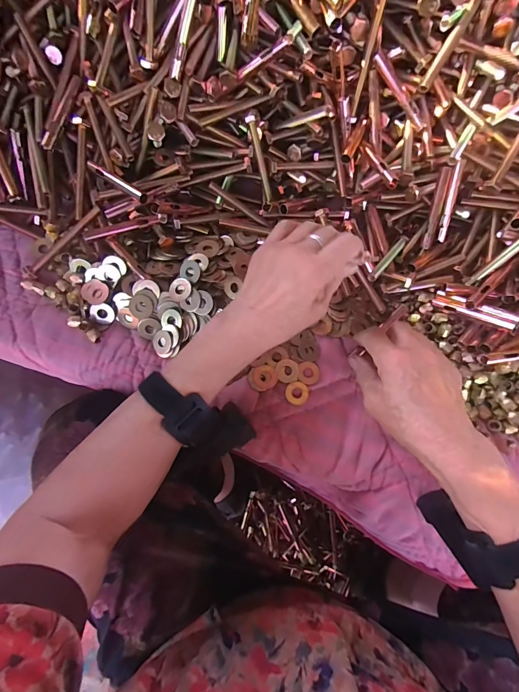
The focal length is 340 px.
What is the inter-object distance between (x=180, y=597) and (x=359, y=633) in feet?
0.607

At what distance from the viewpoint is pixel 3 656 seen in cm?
17.1

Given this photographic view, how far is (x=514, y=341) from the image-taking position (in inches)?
13.44

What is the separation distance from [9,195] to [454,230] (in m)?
0.512

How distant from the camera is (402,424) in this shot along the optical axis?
27.7cm

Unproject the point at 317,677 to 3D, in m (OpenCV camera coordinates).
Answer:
(0.046, 0.262, 0.272)

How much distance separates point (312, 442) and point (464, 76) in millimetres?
405

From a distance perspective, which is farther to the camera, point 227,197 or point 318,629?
point 227,197

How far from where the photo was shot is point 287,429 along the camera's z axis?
34.2 cm

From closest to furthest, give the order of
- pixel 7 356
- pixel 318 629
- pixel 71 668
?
pixel 71 668 → pixel 318 629 → pixel 7 356

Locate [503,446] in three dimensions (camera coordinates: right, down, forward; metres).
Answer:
(0.240, 0.099, 0.339)

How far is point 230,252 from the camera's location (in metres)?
0.378

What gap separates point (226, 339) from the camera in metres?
0.280

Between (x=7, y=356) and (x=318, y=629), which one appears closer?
(x=318, y=629)

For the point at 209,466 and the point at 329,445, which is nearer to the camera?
the point at 329,445

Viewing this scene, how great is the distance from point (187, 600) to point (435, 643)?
303mm

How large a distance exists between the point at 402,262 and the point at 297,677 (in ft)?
1.344

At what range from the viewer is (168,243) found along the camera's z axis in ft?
1.239

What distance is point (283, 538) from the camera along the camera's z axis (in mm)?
674

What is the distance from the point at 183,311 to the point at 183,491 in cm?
18.0

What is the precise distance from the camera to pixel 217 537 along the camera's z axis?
357mm

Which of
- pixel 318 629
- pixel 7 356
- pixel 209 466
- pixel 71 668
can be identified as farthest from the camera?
pixel 209 466

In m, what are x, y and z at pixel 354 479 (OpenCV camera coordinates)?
(0.094, 0.132, 0.339)
